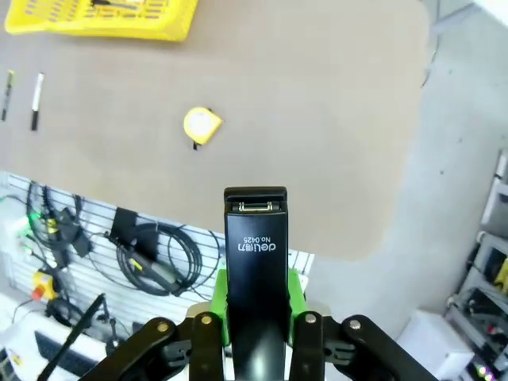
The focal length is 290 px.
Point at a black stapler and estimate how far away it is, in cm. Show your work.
Pixel: (256, 246)
Edge pixels: (227, 284), (287, 283)
Span in the image = sqrt((287 - 227)^2 + (284 - 283)^2) = 60 px
Physical span: about 2.5 cm
Depth = focal length * physical span / span in the image = 290 * 2.5 / 60 = 12.1 cm
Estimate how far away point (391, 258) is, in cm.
156.4
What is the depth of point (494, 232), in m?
1.474
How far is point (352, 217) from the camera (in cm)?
55.8
